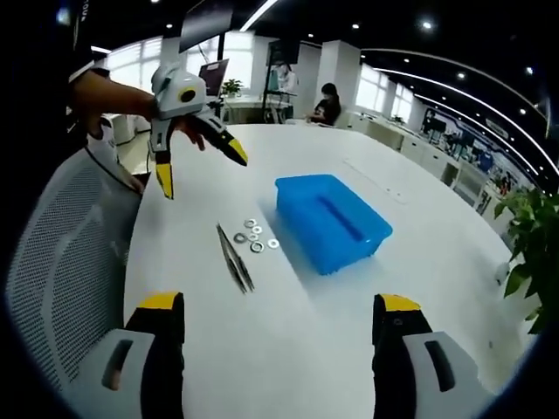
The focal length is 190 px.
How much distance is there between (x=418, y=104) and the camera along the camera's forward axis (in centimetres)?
421.3

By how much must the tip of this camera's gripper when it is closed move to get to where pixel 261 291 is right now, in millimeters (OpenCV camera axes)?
(-27, 28, 73)

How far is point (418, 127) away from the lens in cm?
460.2

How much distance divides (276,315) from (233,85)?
11.472 ft

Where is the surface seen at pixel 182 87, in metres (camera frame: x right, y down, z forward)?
(-0.135, -0.172, 0.182)

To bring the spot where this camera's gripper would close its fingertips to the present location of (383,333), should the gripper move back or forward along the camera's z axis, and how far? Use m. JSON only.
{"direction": "back", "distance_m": 0.062}

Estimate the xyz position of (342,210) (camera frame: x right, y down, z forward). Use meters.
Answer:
(0.111, -0.005, 0.322)

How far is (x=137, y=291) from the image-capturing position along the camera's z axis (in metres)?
0.16

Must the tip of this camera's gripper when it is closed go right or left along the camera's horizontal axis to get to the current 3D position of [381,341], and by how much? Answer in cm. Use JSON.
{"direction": "right", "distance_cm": 4.2}

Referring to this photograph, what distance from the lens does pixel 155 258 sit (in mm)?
205

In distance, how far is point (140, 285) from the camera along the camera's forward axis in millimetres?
167

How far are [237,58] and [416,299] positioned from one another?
4.50m

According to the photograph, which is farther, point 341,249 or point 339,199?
point 339,199

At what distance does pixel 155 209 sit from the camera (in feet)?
0.92

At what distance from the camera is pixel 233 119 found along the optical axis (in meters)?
2.32

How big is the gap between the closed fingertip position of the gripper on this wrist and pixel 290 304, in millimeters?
77

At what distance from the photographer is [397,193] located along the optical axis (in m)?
0.45

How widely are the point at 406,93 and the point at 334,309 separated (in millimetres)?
7126

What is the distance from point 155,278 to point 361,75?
18.998ft

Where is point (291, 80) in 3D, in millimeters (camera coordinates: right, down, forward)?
(130, -1715, 1936)

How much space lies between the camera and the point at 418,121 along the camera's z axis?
14.767 feet

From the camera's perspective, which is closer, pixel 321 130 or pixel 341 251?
pixel 341 251

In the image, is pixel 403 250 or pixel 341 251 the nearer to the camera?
pixel 341 251

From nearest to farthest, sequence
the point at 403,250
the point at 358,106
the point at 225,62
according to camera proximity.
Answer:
the point at 403,250
the point at 225,62
the point at 358,106

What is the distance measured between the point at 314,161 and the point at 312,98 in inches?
180.14

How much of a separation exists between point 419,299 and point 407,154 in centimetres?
272.0

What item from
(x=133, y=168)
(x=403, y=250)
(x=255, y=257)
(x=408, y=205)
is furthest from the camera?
(x=133, y=168)
